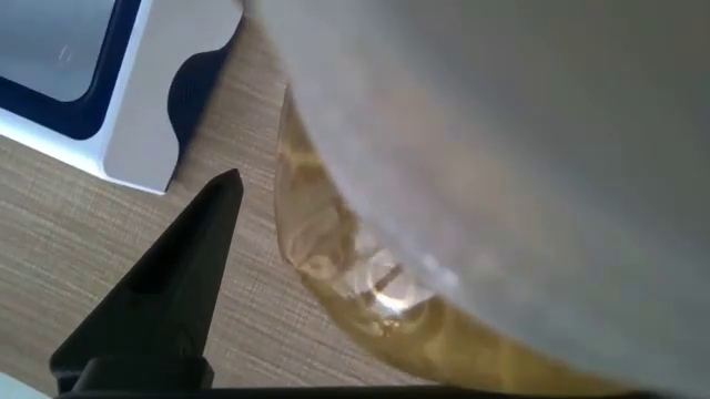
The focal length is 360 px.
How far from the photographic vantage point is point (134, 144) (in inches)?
5.78

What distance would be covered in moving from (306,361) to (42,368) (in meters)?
0.142

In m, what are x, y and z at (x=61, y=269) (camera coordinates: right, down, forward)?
(-0.158, 0.038, 0.194)

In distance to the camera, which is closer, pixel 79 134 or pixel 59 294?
pixel 79 134

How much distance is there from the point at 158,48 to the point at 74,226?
121mm

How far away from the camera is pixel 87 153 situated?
0.137 metres

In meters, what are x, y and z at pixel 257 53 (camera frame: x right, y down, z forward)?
(-0.051, -0.078, 0.193)

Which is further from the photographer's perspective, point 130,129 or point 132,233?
point 132,233

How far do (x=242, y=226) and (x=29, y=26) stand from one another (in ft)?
0.384

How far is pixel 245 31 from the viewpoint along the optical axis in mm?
194

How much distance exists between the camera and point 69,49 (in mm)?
139

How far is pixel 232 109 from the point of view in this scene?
0.630 feet

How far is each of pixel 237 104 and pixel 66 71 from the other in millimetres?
73

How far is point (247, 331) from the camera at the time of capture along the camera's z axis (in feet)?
0.599

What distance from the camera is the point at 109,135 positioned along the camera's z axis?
0.135m

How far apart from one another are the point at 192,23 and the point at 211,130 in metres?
0.059

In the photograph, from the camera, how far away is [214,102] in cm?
19.3

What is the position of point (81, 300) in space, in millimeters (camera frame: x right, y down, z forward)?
(-146, 54, 193)

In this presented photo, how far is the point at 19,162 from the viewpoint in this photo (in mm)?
200

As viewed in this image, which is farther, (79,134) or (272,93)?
(272,93)

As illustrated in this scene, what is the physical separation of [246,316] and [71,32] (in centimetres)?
14.2
